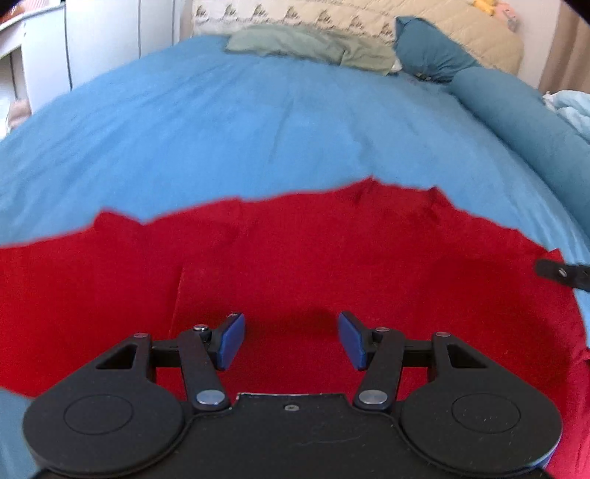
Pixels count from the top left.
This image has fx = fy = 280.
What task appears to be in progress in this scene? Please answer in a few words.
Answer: Spreading or folding a cloth.
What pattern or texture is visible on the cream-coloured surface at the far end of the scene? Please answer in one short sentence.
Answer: The cream-coloured surface has a quilted texture.
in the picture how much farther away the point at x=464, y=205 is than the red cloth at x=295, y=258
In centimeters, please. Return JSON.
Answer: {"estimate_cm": 9.8}
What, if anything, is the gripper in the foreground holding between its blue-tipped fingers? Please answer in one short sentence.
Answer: The gripper's fingers are open, and nothing is visibly held between them.
